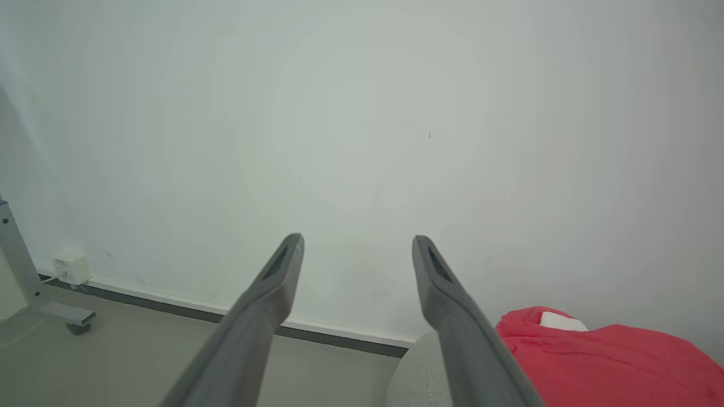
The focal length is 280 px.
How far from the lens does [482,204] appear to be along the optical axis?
56.7cm

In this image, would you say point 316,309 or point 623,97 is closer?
point 623,97

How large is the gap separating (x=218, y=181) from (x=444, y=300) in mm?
687

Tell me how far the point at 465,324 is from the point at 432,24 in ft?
1.799

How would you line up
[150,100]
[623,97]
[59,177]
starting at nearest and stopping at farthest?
1. [623,97]
2. [150,100]
3. [59,177]

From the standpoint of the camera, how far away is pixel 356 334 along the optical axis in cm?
75.0

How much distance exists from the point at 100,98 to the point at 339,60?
58.3cm

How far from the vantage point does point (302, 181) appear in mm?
615

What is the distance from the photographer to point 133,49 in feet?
1.855

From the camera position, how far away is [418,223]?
1.992 ft

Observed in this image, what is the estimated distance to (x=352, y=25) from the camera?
484mm

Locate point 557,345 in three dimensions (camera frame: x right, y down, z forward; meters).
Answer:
(0.202, 0.122, 0.274)

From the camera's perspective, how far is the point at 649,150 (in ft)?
1.548

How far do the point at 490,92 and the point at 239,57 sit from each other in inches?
19.09

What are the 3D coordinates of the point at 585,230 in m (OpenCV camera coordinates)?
(0.460, 0.009, 0.548)

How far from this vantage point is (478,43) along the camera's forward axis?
0.461 m

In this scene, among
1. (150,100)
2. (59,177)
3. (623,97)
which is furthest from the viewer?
(59,177)

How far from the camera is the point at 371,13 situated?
1.551 ft

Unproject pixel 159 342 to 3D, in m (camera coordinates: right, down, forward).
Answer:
(-0.565, 0.329, 0.756)

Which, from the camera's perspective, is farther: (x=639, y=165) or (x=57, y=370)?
(x=57, y=370)

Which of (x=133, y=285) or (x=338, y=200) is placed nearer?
(x=338, y=200)

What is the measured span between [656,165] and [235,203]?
34.38 inches

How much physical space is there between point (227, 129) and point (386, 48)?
37.1 centimetres
